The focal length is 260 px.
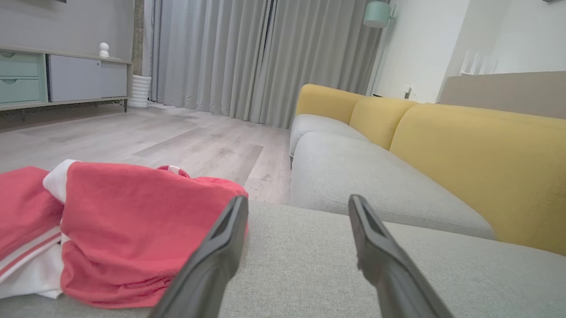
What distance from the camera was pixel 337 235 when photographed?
0.39m

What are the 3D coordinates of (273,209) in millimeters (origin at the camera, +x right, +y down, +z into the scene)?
(-17, 92, 463)

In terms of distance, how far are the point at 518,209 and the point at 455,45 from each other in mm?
1492

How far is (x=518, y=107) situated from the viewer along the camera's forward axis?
113.1 centimetres

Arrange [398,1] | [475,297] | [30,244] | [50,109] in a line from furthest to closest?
[398,1] → [50,109] → [475,297] → [30,244]

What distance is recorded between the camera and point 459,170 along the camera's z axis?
0.97 metres

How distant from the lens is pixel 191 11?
354.0 cm

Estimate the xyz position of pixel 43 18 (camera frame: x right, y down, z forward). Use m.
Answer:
(-1.839, -1.079, 2.057)

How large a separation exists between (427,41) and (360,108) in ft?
2.55

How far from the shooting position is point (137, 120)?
100.21 inches

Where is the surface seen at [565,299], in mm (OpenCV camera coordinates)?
(421, 208, 323)

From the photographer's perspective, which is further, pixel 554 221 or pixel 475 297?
pixel 554 221

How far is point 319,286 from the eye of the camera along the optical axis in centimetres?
27.5

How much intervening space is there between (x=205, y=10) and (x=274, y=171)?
279.0 cm

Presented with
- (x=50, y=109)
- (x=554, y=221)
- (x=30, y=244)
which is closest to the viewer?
(x=30, y=244)

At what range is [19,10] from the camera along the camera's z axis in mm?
1865

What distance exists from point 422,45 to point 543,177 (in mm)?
1973

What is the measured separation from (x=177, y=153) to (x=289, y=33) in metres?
2.53

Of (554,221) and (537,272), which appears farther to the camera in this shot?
(554,221)

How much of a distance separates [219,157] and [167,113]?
1591 mm

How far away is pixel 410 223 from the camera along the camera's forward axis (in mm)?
661

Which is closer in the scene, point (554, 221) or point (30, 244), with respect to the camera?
point (30, 244)

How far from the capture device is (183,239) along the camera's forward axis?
263mm
